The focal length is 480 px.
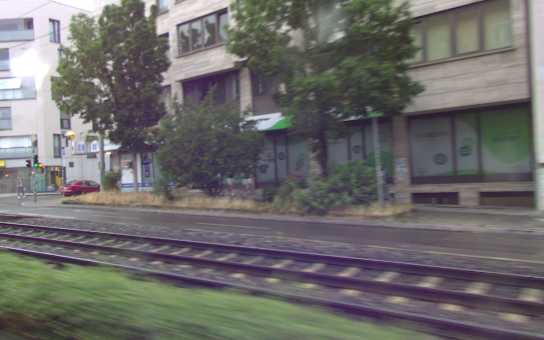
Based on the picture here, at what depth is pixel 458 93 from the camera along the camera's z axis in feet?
60.7

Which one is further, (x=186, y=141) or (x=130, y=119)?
(x=130, y=119)

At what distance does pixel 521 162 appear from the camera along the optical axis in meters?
18.7

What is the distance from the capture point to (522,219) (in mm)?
15051

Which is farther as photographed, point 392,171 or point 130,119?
point 130,119

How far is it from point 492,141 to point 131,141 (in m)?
16.1

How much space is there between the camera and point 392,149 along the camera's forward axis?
2125 cm

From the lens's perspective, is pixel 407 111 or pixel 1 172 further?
pixel 1 172

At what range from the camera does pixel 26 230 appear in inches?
551

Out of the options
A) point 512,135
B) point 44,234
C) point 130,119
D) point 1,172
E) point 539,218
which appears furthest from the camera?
point 1,172

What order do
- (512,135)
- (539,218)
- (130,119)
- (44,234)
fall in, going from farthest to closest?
(130,119)
(512,135)
(539,218)
(44,234)

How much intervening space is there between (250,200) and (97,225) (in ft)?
27.4

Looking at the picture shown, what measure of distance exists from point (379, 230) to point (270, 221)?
3968 mm

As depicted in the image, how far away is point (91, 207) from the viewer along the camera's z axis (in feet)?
78.0

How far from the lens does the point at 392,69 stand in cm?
1566

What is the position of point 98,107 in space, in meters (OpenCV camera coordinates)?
(-8.39, -2.96, 22.22)

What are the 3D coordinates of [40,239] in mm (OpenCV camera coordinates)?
(-5831, 1715, 11400)

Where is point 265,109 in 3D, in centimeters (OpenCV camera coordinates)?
(-37, -303, 2475)

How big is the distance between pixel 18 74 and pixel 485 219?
4420 centimetres

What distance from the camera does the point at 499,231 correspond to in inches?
541

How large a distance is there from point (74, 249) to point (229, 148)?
9408 mm

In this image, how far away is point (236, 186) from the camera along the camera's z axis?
85.0 ft

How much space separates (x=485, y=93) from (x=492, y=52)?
137cm
